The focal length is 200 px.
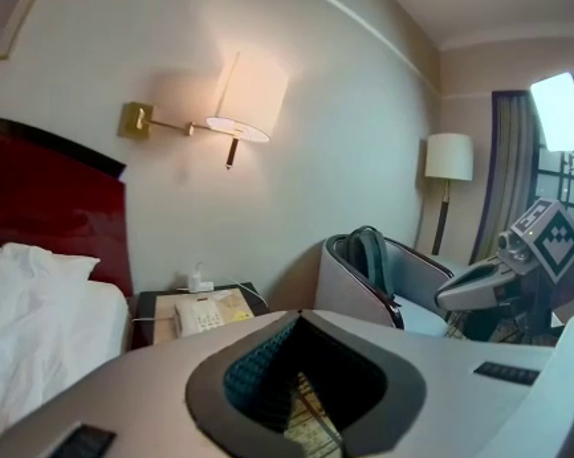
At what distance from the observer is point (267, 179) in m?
0.910

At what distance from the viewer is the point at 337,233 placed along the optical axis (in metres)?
1.247

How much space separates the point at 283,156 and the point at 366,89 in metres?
0.783

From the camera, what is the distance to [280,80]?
0.597 meters

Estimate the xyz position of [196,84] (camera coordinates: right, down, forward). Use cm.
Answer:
(-36.5, -56.0, 63.6)

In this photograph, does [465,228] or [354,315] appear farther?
[465,228]

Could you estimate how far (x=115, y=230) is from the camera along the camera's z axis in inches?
25.24

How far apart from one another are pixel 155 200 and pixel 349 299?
0.899 m

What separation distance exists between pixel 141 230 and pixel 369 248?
1060 millimetres

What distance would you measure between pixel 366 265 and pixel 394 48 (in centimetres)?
166.9

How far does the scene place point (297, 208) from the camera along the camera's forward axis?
3.411ft

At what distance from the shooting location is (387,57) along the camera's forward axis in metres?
1.073

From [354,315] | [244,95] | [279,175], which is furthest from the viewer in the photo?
[279,175]

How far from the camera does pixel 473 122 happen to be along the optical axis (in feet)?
4.480

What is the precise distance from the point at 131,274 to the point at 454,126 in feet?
9.324

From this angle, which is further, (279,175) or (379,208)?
(379,208)

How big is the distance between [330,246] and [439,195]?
155.8cm

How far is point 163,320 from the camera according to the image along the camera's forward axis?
2.066 feet

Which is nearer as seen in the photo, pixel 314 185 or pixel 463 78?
pixel 314 185

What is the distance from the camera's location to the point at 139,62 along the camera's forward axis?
0.503 meters

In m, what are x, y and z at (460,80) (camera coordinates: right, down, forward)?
(1.869, -1.564, 1.357)

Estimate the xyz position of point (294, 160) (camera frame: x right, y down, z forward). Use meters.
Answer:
(0.038, -0.338, 0.953)

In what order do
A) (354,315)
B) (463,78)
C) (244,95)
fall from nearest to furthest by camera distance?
(244,95), (354,315), (463,78)
